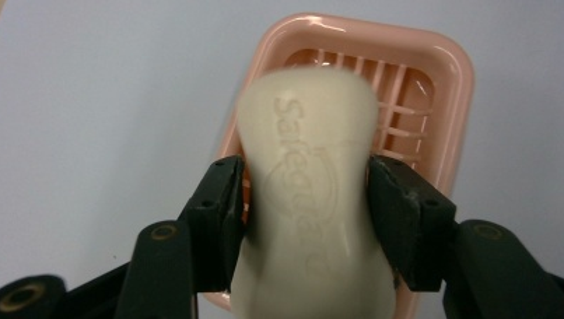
Which is more close to camera, the pink soap dish at [447, 73] or the surface at [21, 39]?
Answer: the pink soap dish at [447, 73]
From this vantage point, how far off is the surface at [192, 100] in millimetres?
Answer: 173 millimeters
please estimate depth for the surface at [473, 80]
Report lengths in millimetres.
Answer: 106 millimeters
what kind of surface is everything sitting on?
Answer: it's a plain, smooth, light grey surface.
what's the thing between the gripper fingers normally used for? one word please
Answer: washing
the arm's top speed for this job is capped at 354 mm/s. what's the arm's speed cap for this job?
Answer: 354 mm/s
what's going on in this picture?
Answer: a black gripper is holding a cream bar of soap over a pink soap dish on a pale surface.
